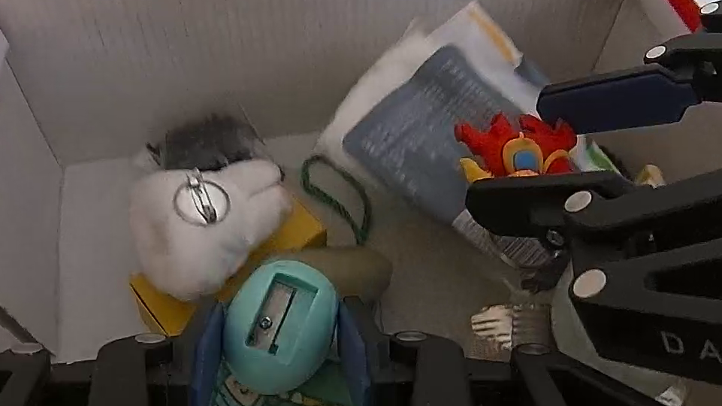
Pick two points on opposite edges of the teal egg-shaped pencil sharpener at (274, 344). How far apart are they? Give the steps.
Real size ~ 3.7 cm
Edge pixels: (265, 393), (292, 260)
Apparent size = sqrt((292 - 265)**2 + (393 - 260)**2) = 136 px
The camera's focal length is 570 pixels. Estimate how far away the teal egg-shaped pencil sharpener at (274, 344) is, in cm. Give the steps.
Distance from the camera = focal length * real size / apparent size = 570 * 3.7 / 136 = 15.5 cm
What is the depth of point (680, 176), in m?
0.192
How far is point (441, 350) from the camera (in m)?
0.099
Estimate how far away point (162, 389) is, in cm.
10.0
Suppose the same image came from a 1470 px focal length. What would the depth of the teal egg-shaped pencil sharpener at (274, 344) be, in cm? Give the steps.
Distance from the camera = focal length * real size / apparent size = 1470 * 3.7 / 136 = 40.0 cm
